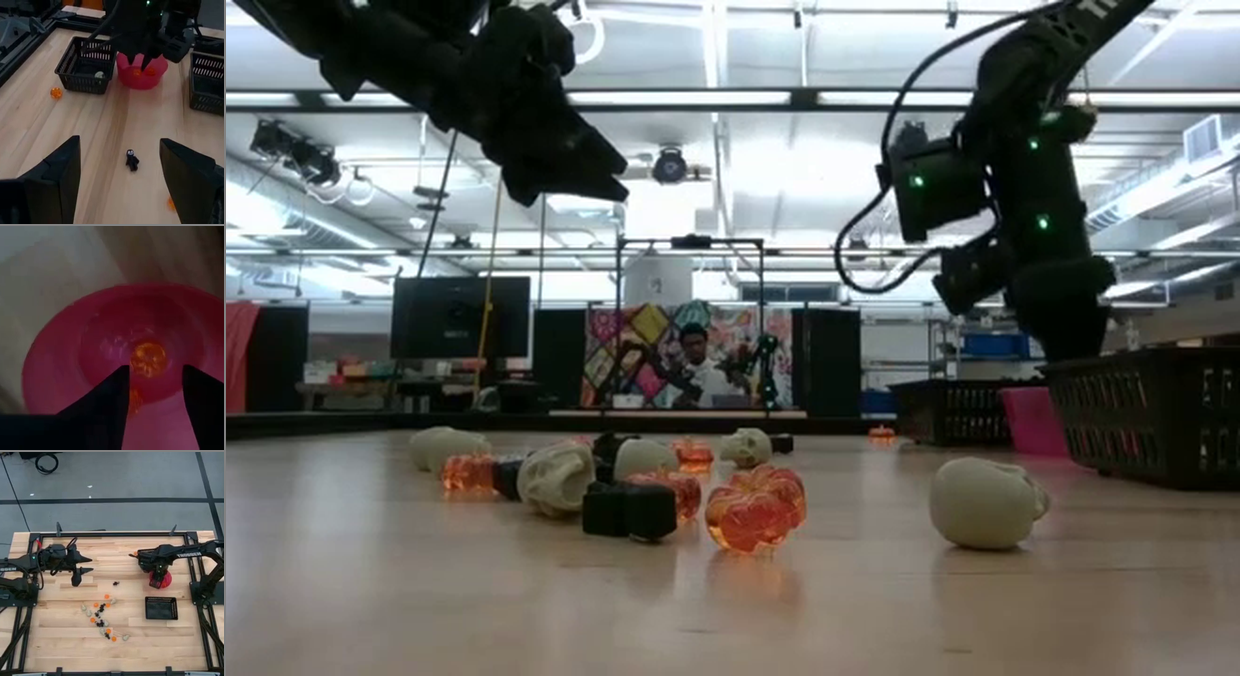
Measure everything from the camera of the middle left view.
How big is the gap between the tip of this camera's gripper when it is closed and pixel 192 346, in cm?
4.0

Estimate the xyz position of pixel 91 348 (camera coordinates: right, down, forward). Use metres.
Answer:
(-0.013, 0.007, 0.137)

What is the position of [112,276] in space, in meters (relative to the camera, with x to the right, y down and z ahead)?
(0.000, -0.035, 0.116)

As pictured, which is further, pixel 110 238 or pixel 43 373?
pixel 43 373

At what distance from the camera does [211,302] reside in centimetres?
11.6

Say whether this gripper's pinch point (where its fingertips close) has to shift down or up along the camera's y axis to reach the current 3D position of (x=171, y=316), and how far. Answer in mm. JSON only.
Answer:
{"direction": "up", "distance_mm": 32}

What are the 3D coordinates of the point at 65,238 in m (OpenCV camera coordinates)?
(-0.024, -0.052, 0.109)

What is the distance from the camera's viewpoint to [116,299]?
122 millimetres

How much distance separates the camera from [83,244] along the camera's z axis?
110 mm

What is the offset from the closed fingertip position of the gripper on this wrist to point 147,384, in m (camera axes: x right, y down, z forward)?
(0.003, 0.014, 0.037)

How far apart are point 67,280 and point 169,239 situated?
0.197 feet

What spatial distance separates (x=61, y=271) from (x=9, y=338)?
5.7 centimetres

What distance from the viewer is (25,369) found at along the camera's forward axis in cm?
14.6

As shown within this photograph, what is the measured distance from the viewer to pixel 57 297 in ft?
0.407

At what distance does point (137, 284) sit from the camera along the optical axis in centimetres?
11.7

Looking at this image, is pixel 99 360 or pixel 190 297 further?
pixel 99 360

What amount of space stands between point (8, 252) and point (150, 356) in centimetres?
10.1

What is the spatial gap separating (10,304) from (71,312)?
0.036m

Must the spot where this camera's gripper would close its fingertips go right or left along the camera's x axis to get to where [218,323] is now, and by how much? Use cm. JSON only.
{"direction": "right", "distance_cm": 4.4}

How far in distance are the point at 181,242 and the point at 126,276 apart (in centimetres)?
3.4

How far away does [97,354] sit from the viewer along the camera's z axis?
0.453 ft

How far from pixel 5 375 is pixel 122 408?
0.341 ft

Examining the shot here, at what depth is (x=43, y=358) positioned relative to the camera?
14.1cm

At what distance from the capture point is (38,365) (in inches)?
5.59
